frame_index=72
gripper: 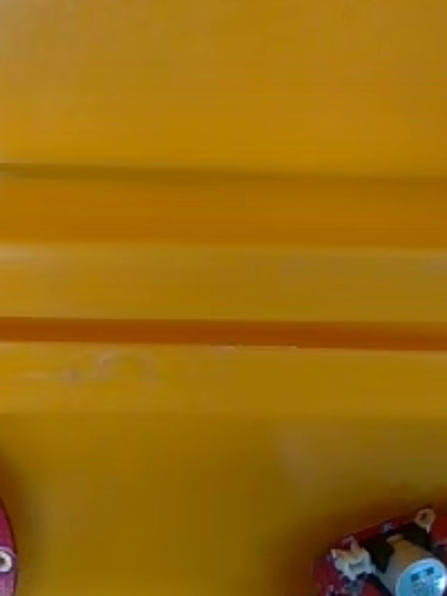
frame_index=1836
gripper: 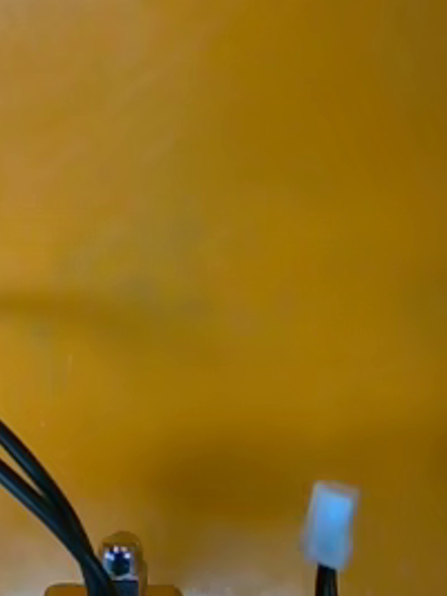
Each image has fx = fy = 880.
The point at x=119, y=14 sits 0.097 meters from the camera.
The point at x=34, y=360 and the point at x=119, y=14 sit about 0.044 meters from each other.
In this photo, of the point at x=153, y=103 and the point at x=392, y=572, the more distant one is the point at x=392, y=572.
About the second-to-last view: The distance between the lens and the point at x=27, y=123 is 0.215 meters.
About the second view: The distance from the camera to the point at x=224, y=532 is 0.121 meters.
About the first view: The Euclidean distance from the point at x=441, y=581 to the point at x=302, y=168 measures 0.119 meters.
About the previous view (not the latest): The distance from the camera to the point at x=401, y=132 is 0.235 meters.
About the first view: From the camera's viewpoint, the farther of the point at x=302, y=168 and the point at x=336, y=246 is the point at x=302, y=168.
